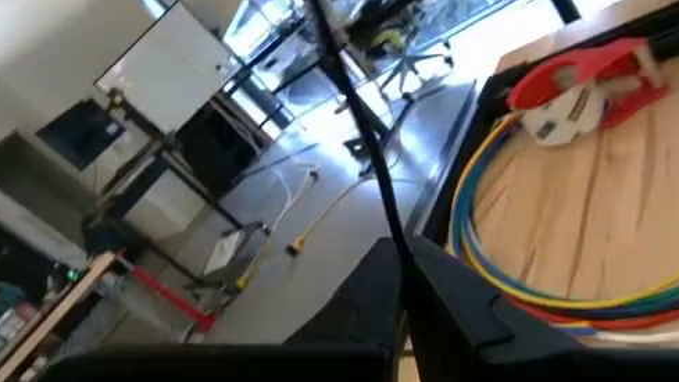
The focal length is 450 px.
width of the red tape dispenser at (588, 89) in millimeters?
~87 mm
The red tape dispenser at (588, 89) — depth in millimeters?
~420 mm
